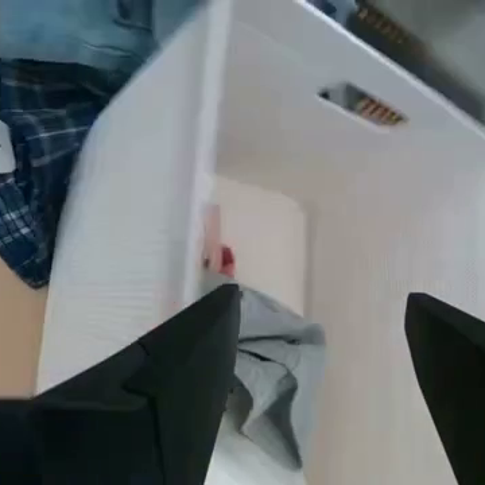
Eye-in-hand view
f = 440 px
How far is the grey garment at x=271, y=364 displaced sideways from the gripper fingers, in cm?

1.9 cm left

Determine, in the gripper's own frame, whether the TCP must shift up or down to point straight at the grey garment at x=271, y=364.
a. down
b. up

a. down

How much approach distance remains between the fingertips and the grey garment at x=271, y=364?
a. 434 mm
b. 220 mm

b. 220 mm

